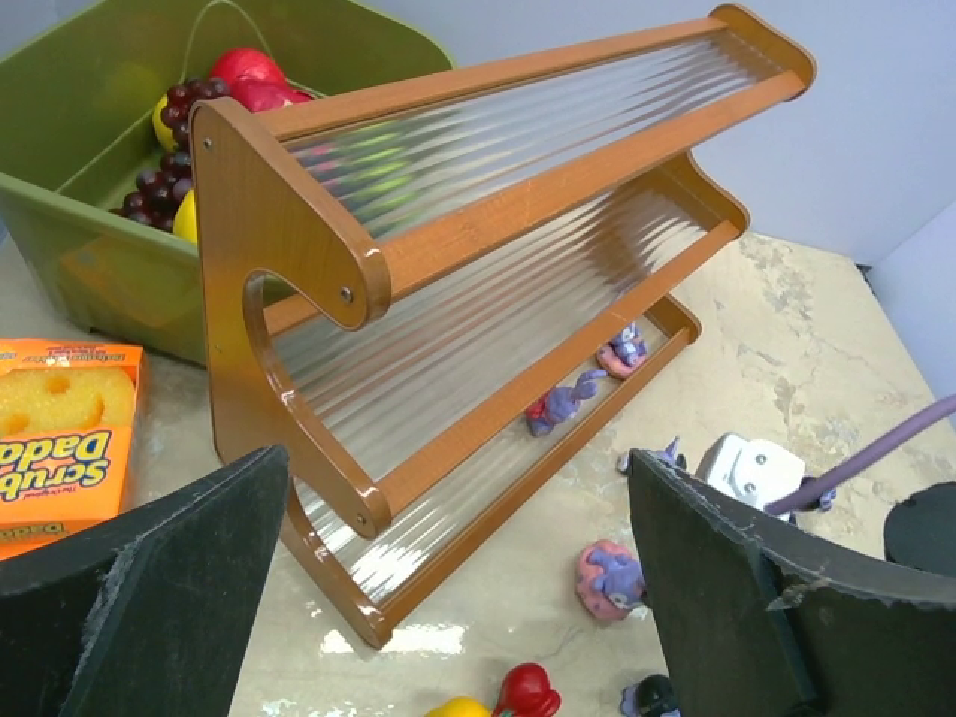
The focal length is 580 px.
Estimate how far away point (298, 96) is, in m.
0.540
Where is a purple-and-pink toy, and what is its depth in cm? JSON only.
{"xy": [608, 578], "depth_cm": 44.4}
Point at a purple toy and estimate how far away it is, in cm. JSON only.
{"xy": [559, 404], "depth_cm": 52.3}
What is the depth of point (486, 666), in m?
0.421
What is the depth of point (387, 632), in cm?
38.5
